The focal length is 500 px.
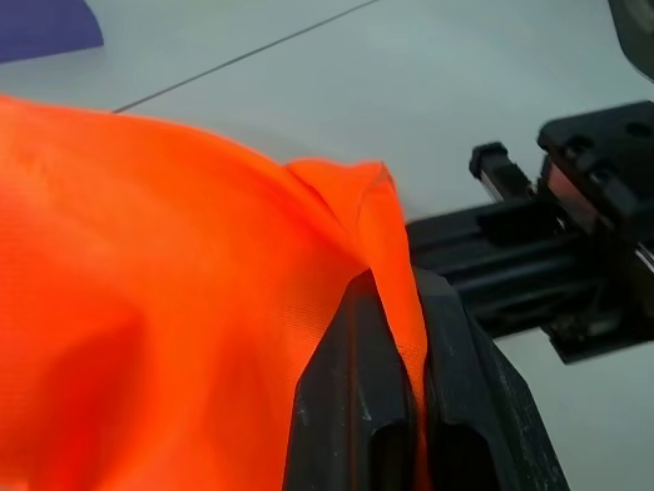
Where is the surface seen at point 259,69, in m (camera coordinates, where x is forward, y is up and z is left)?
(0.295, 0.104, 0.040)

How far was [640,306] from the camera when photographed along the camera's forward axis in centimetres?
11.1

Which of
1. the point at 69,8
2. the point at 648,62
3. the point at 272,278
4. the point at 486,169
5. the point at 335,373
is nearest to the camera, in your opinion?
the point at 335,373

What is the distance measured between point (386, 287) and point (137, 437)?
0.278 ft

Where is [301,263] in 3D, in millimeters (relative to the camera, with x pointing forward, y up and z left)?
(111, -4, 6)

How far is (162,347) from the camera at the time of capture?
0.403ft

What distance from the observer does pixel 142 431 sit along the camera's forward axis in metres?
0.125

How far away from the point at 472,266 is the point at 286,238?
0.138 feet

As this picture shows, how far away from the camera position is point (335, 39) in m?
0.341

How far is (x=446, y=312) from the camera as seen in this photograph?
7.2cm

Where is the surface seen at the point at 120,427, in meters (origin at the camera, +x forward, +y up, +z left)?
(0.127, -0.046, 0.052)

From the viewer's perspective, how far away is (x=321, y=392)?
6.4 cm

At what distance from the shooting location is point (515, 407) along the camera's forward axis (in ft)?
0.201

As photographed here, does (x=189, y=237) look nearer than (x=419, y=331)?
No

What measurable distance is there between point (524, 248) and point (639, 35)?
0.156 ft

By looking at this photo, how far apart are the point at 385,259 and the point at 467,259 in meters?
0.030

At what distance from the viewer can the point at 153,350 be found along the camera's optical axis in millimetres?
124

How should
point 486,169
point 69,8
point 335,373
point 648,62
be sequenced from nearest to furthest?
1. point 335,373
2. point 648,62
3. point 486,169
4. point 69,8

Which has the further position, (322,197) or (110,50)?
(110,50)

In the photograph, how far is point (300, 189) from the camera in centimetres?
11.4

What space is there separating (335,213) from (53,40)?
226mm

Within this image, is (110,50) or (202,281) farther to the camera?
(110,50)
